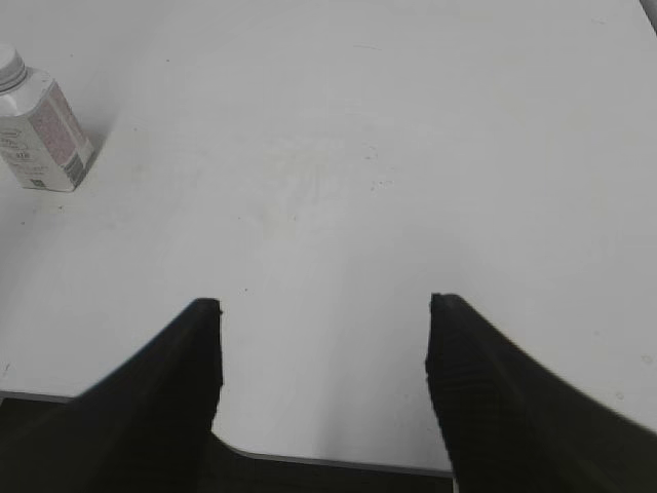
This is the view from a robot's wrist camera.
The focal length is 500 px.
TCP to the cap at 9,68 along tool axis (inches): 11
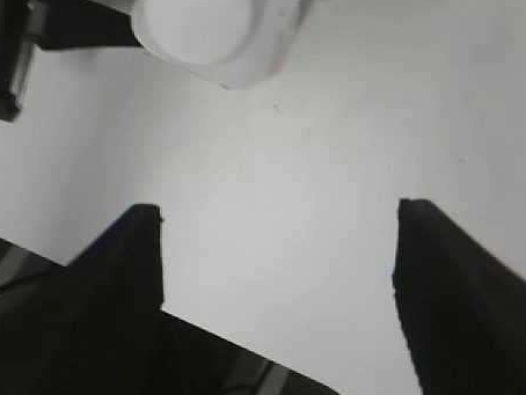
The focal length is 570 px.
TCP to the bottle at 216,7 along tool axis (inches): 4
